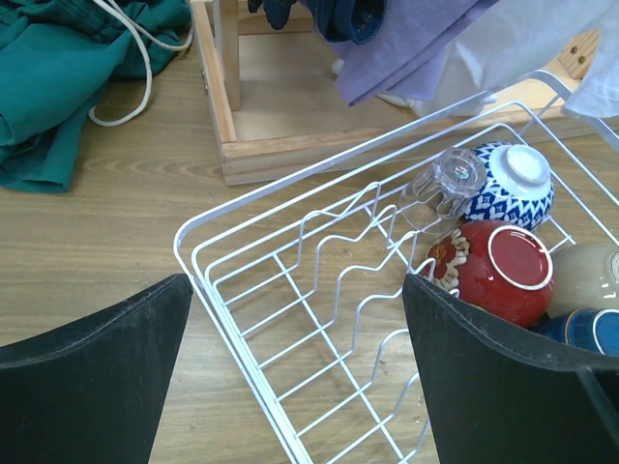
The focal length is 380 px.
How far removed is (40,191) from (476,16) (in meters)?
0.397

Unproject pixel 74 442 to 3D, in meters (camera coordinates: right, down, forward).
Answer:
(-0.050, 0.043, 0.078)

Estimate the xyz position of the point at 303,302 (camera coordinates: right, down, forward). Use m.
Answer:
(-0.008, 0.061, 0.352)

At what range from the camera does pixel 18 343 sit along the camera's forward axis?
0.274 ft

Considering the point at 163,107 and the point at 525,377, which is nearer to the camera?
the point at 525,377

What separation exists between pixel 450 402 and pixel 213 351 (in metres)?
0.259

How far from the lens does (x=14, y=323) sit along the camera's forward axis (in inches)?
12.14

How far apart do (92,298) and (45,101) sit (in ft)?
0.552

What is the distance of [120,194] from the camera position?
37.2 centimetres

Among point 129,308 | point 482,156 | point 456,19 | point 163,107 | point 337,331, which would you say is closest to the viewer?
point 129,308

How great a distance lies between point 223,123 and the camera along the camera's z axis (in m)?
0.363

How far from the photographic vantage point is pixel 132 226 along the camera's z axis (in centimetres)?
36.0

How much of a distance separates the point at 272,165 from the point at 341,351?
19.1 centimetres

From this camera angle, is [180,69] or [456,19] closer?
[456,19]

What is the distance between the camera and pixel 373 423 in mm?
320

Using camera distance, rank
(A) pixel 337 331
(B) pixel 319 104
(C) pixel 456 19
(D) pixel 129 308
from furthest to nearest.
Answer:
(B) pixel 319 104 → (A) pixel 337 331 → (C) pixel 456 19 → (D) pixel 129 308

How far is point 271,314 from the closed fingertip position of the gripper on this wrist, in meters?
0.205

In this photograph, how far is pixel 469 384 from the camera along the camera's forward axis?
3.49 inches

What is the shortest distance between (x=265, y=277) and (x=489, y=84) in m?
0.277

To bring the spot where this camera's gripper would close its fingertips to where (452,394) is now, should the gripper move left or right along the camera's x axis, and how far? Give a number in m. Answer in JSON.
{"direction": "right", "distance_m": 0.044}

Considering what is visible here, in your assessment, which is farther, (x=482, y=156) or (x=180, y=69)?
(x=180, y=69)

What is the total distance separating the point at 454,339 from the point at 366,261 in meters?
0.286

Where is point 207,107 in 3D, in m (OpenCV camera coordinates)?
(-0.121, -0.149, 0.436)

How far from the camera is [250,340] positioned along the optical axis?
33.2 cm

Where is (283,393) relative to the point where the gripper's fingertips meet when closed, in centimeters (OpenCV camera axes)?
(-1.7, 11.4, 16.9)

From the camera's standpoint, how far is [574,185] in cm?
48.0

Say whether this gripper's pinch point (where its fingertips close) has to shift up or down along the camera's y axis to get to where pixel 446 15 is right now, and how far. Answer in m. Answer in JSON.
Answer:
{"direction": "up", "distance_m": 0.160}
